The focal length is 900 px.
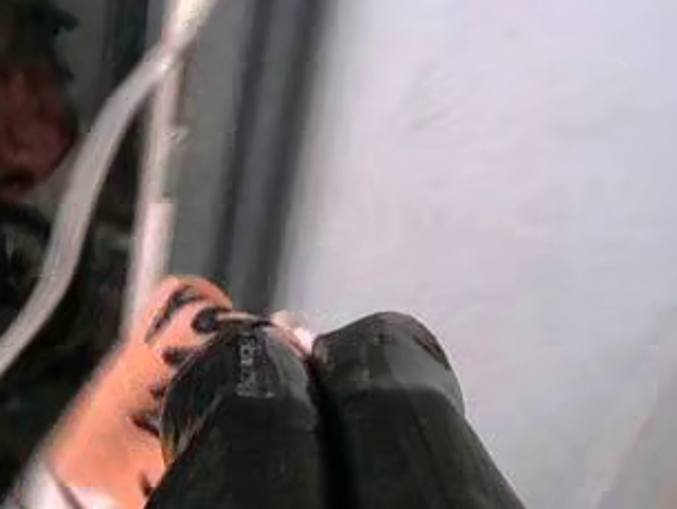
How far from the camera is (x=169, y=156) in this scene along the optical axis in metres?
0.75

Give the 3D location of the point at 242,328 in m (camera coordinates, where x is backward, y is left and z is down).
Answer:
(-0.090, 0.010, 0.008)

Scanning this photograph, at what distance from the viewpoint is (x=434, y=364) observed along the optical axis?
8.5cm

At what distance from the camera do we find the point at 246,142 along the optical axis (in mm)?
676

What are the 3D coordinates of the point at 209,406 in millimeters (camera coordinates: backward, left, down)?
(-73, 11, 13)

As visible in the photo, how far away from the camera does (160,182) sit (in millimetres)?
779

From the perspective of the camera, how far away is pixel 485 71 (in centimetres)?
63.7

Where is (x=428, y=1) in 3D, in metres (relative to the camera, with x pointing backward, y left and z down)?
(-0.643, -0.060, -0.175)

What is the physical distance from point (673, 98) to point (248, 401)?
1.869 feet

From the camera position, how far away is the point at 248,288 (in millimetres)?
704

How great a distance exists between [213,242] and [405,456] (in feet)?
2.08

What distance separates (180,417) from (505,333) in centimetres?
59.2

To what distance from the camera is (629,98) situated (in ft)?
1.97

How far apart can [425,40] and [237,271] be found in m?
0.22

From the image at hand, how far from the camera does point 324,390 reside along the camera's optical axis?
8.1 cm

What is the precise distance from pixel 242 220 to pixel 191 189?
47 millimetres

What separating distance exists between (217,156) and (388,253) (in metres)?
0.15

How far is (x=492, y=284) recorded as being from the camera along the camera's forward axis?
656 mm
